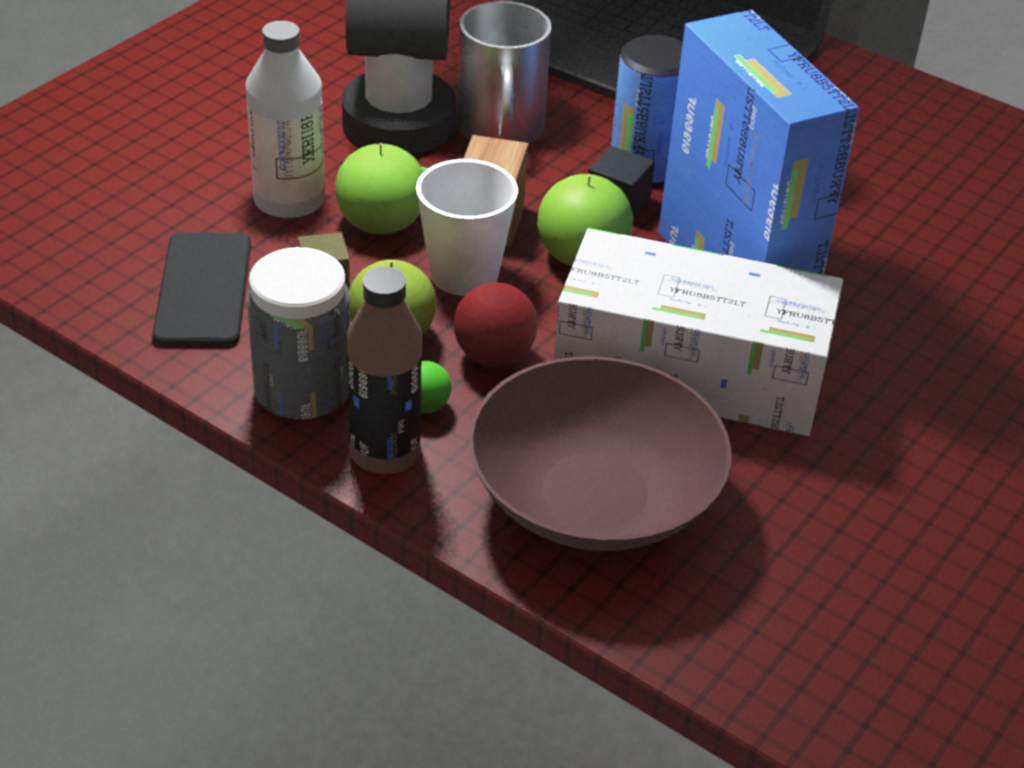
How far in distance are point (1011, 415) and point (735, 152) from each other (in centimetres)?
30.2

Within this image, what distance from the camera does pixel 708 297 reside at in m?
1.302

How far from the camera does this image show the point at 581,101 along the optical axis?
1652 mm

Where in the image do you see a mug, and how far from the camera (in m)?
(503, 73), 1.512 m

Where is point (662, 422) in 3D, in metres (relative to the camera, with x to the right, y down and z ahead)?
(0.114, 0.029, 1.281)

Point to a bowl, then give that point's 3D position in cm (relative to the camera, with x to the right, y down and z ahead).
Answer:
[599, 452], at (6.6, 5.2, 128.2)

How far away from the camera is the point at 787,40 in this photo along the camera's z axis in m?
1.730

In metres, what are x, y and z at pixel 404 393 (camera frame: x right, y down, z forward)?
(-0.077, 0.007, 1.213)

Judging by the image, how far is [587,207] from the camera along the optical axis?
1405 mm

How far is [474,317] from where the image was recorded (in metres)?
1.314

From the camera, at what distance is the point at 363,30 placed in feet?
4.894

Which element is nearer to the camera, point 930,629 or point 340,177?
point 930,629

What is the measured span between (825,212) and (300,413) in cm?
44.0

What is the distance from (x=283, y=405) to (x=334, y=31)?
22.88 inches

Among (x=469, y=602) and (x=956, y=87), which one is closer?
(x=469, y=602)

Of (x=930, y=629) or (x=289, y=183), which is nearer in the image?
(x=930, y=629)

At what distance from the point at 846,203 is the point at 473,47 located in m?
0.367

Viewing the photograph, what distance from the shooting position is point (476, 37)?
1.586 m

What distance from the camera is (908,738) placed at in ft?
3.619
